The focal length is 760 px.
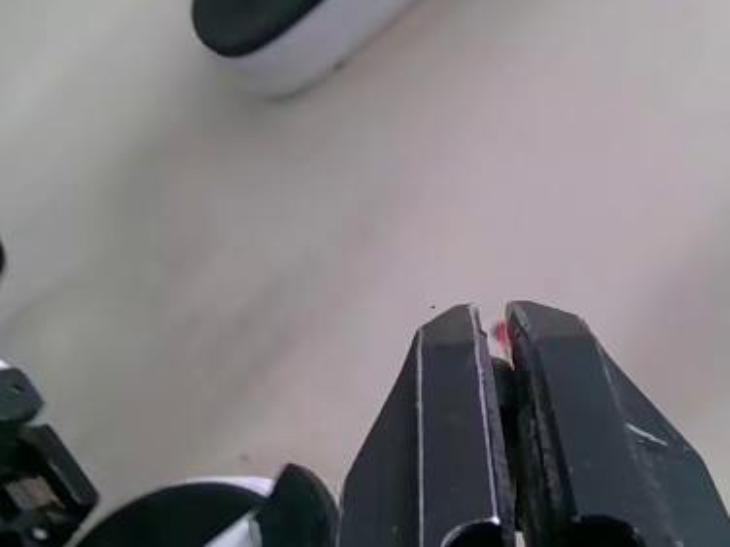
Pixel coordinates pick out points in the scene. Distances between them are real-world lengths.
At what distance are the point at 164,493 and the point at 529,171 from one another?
13.5 centimetres

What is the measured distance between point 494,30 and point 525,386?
178 millimetres

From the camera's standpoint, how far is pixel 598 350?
0.255 ft

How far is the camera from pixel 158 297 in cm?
28.7

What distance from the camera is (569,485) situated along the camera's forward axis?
6.2cm

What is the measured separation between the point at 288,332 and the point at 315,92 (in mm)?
92

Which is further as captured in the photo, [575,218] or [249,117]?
[249,117]

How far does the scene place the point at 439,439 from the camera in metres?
0.069

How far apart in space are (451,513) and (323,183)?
0.203 m

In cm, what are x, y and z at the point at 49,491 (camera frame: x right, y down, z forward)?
(-8.4, 5.8, 20.9)

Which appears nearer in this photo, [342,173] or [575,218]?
[575,218]

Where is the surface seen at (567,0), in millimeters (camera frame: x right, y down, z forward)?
(59, -80, 217)

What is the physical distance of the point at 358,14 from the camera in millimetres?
253

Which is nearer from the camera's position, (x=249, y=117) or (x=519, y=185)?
(x=519, y=185)

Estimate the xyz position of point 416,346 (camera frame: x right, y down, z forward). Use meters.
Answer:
(0.006, 0.008, 0.085)

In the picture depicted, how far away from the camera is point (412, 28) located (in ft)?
0.843

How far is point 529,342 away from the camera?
0.082 m

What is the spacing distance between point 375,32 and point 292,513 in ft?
0.563

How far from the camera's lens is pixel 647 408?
0.071m

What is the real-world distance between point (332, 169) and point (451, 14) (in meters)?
0.064

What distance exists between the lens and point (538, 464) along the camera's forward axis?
2.71 inches
